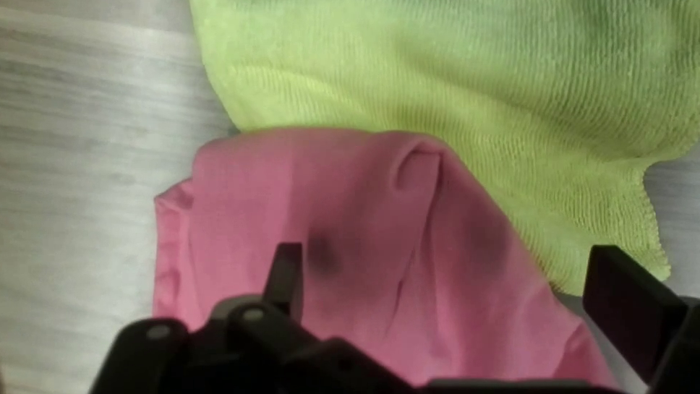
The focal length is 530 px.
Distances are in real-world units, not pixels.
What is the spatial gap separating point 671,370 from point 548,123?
12.1 cm

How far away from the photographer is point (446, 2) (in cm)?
17.8

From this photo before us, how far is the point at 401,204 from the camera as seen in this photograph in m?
0.161

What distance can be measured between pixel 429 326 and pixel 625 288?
73 millimetres

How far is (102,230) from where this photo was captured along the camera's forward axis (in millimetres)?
220

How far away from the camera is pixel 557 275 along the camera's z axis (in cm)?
21.5

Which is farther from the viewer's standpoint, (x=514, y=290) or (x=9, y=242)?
(x=9, y=242)

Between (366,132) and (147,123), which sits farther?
(147,123)

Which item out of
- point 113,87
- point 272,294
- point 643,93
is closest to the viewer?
point 272,294

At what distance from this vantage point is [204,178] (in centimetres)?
19.4

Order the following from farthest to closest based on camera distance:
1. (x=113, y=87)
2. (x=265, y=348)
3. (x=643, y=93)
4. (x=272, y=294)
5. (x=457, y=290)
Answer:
(x=113, y=87)
(x=457, y=290)
(x=643, y=93)
(x=272, y=294)
(x=265, y=348)

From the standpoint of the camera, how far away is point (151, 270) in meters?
0.223

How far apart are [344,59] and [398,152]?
0.044m

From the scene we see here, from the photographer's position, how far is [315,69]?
183mm

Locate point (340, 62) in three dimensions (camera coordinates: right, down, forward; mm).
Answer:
(-3, -46, 182)

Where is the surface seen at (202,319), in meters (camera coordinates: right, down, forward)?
(-0.058, 0.049, 0.211)

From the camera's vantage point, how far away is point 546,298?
204mm

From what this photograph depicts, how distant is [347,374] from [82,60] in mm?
184

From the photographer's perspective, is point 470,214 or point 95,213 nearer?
point 470,214

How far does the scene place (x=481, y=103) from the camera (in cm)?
19.0

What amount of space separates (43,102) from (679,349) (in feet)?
0.746

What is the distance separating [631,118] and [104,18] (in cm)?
20.0

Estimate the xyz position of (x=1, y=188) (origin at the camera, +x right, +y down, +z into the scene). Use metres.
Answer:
(-0.143, -0.004, 0.216)
